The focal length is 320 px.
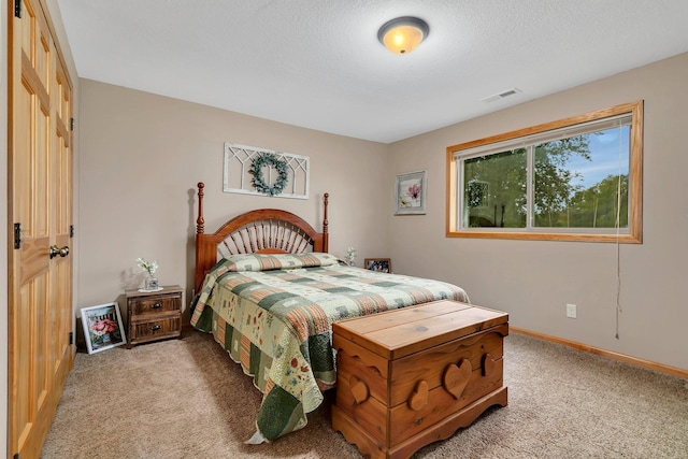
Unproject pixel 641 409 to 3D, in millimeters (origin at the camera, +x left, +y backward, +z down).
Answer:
(-1696, -1839, 1024)

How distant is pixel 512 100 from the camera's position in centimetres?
307

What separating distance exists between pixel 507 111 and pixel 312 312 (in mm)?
2885

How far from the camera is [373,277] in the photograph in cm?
280

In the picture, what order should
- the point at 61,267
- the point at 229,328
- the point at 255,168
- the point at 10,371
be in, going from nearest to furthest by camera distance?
the point at 10,371
the point at 61,267
the point at 229,328
the point at 255,168

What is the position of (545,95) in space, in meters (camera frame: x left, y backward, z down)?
(-1.84, -2.94, -1.23)

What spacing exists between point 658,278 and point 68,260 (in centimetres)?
414

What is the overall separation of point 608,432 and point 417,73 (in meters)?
2.58

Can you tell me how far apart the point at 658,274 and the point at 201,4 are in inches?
139

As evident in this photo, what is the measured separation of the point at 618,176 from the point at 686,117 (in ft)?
1.80

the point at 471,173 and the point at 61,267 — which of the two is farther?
the point at 471,173

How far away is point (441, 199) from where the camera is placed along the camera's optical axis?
3908 mm

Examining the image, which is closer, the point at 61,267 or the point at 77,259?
the point at 61,267

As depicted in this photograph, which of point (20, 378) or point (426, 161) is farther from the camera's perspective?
point (426, 161)

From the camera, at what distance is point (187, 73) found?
8.66ft

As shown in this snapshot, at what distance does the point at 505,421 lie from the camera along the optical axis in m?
1.71

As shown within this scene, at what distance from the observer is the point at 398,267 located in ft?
14.8

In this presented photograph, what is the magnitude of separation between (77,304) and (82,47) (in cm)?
200

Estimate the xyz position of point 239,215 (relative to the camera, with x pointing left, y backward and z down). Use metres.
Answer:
(1.13, -3.47, -0.15)

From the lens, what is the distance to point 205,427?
164 centimetres

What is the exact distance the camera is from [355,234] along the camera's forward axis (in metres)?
4.43

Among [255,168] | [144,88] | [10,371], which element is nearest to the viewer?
[10,371]

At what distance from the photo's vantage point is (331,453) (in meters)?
1.48
